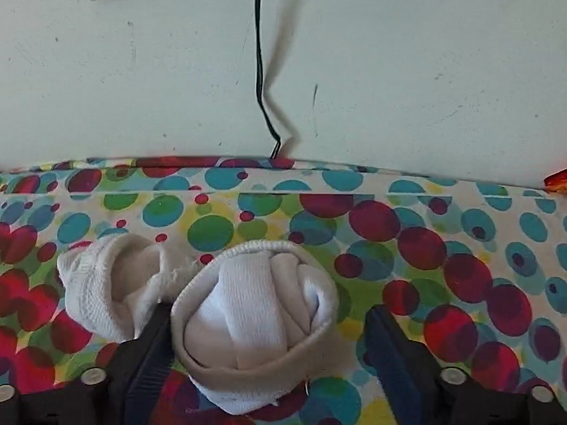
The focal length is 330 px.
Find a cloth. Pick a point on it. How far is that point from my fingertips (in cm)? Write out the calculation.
Where the fingertips would meet: at (274, 315), depth ~ 12.9 cm
Cloth: at (250, 324), depth ~ 9.2 cm
Ahead = object depth - fingertip depth = 9.2 - 12.9 = -3.7 cm
Right of the fingertips ~ -0.7 cm
Down from the fingertips ~ -0.8 cm
Straight-line distance = sqrt(ahead**2 + right**2 + down**2) = sqrt((-3.7)**2 + (-0.7)**2 + (-0.8)**2) = 3.8 cm
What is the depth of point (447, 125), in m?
0.174
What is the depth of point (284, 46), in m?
0.153
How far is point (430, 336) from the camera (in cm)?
12.9
